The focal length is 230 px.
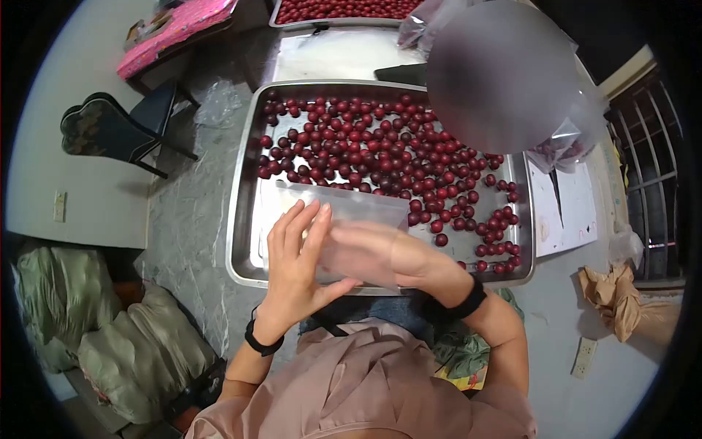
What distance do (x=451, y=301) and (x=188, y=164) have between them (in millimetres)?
1696

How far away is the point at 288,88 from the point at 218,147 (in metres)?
1.28

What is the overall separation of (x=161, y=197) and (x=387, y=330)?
5.624 ft

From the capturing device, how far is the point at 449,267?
223mm

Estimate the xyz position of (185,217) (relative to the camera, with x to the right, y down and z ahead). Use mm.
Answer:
(-1090, 5, 1203)

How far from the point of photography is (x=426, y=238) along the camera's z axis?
39.4 cm

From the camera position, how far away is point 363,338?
1.158ft

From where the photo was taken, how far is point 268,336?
25.2cm

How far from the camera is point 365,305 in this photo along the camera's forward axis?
1.924 ft

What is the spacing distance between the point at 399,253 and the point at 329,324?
362mm

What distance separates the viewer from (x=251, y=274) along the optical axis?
1.143 feet

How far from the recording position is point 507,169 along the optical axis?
1.368 feet

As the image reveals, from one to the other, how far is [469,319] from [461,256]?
0.519 feet

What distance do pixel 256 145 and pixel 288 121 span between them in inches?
3.30

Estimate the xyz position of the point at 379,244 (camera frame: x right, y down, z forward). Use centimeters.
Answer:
(2.7, 2.6, 21.3)

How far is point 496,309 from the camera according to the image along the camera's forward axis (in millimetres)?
233

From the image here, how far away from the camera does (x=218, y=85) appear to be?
1.28m

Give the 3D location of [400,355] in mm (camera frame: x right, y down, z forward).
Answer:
(86, 237, 325)
